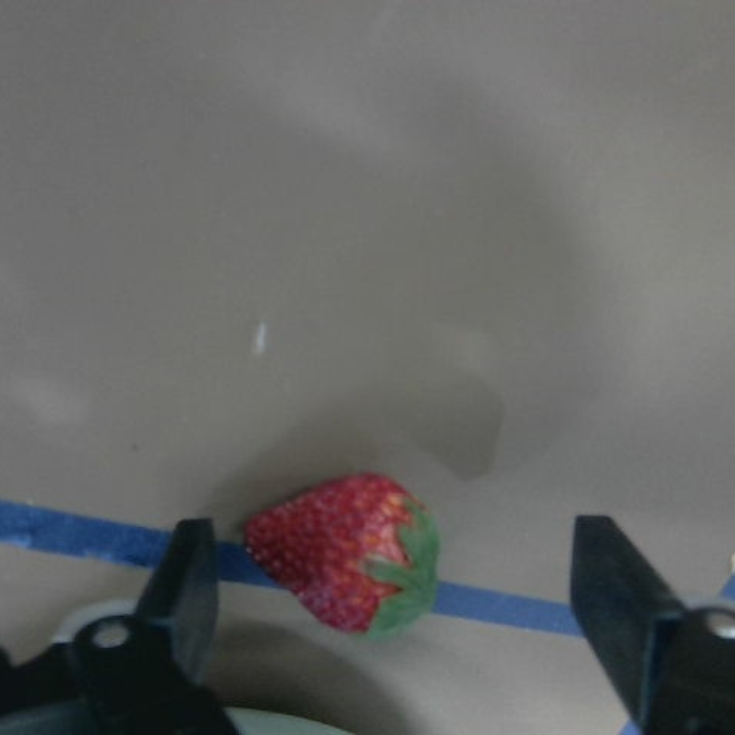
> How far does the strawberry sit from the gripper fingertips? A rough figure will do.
33 millimetres
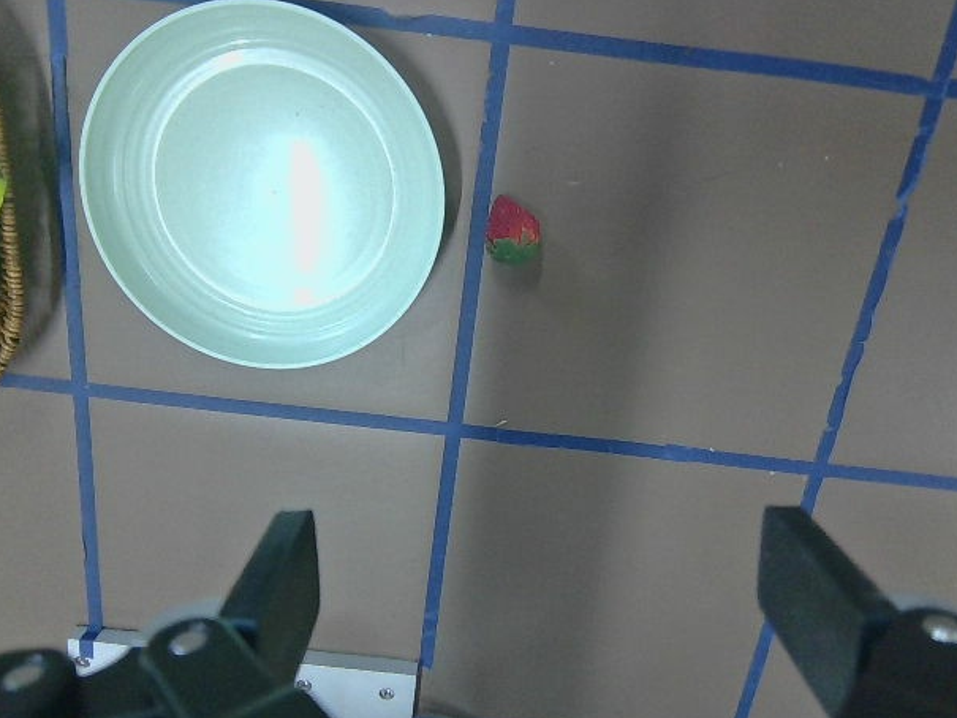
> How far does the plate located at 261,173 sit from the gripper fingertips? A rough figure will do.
318 millimetres
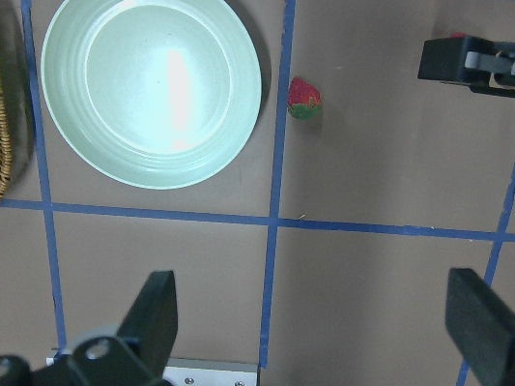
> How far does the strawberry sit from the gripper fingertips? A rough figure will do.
262 millimetres
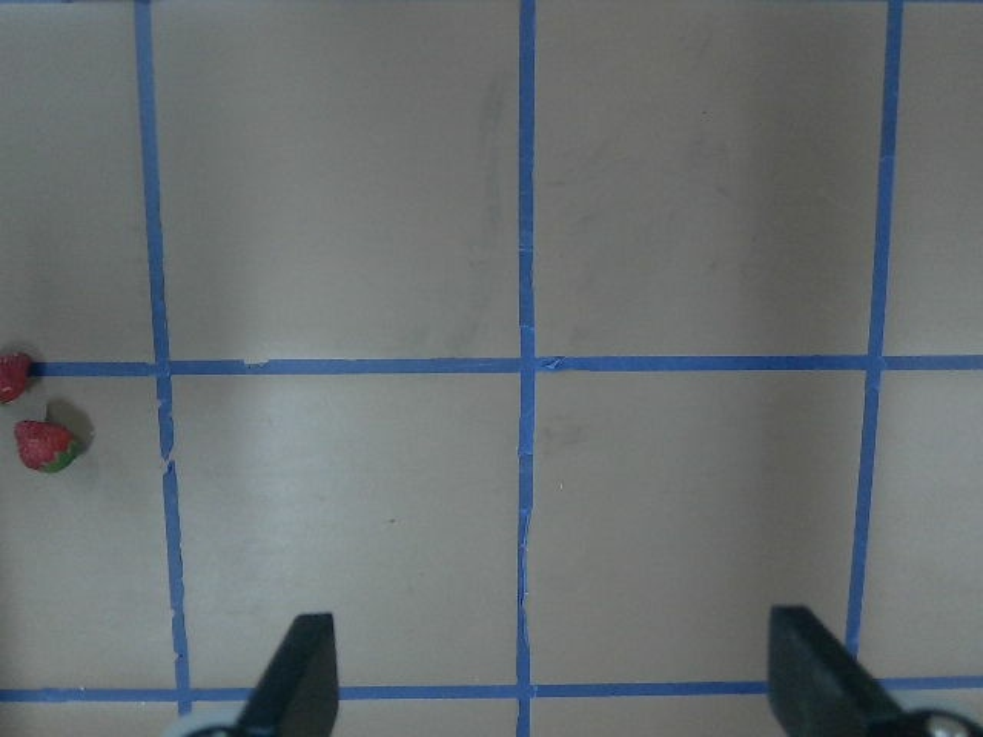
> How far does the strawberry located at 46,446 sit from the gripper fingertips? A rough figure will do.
415 millimetres
